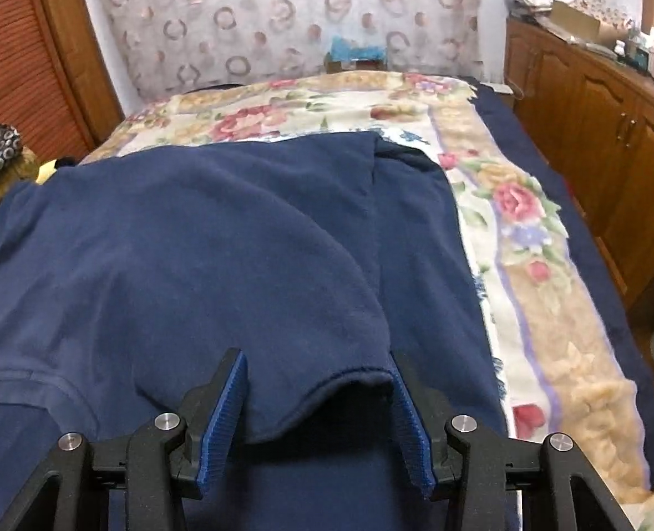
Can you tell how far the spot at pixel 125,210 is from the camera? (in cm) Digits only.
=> 21.4
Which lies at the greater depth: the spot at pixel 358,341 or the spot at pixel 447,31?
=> spot at pixel 447,31
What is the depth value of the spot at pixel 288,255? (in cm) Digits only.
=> 15.8
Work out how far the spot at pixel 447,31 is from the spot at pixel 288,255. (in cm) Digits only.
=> 195.5
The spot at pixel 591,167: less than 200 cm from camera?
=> Yes.
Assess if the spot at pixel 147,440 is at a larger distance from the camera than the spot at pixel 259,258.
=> No.
